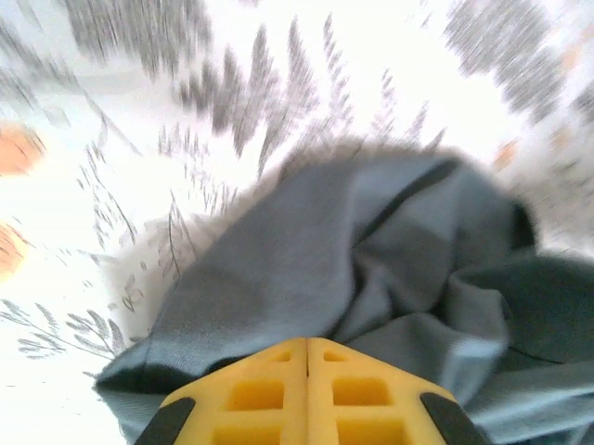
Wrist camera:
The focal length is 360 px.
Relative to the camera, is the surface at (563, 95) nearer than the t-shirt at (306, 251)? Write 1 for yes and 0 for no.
0
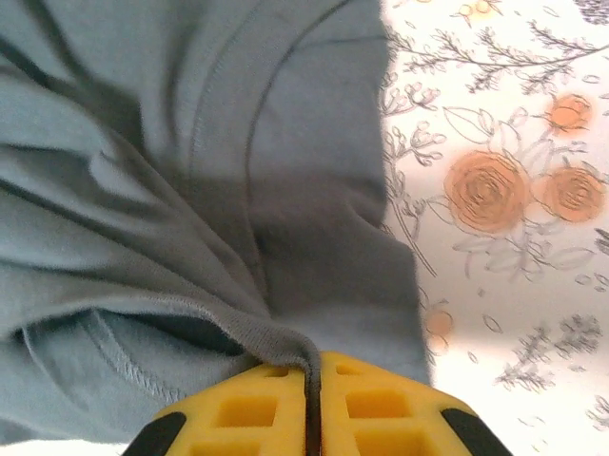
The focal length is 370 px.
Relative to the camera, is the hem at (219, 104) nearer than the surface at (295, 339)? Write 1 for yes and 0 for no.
0
